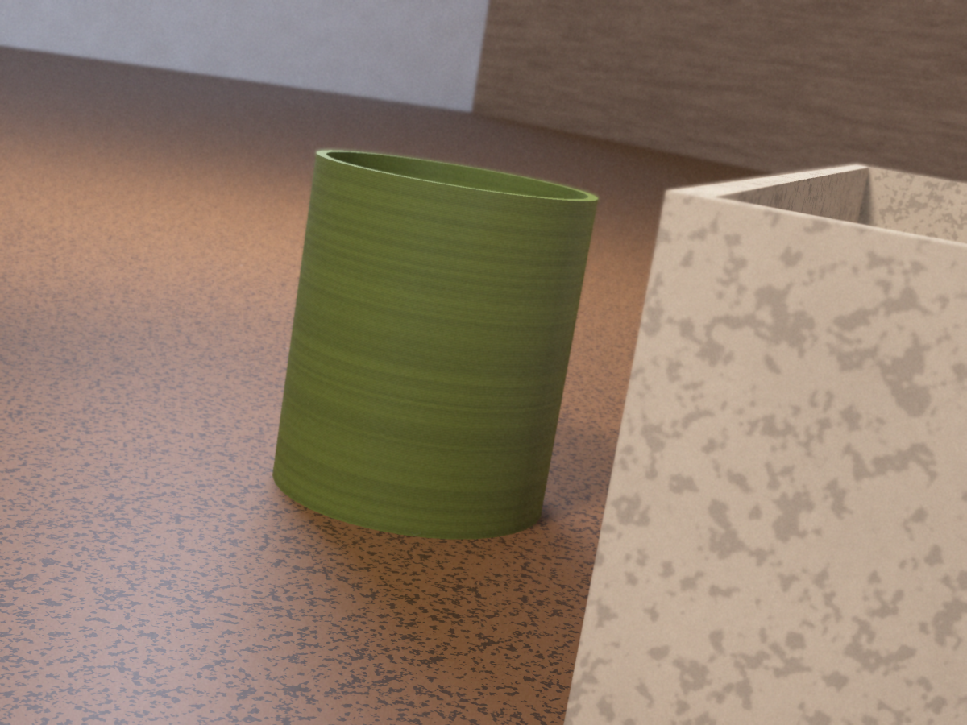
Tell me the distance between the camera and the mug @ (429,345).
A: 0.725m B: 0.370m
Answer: B
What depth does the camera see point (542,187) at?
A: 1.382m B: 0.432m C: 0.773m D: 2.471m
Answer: B
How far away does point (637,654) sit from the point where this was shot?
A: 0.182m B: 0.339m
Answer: A
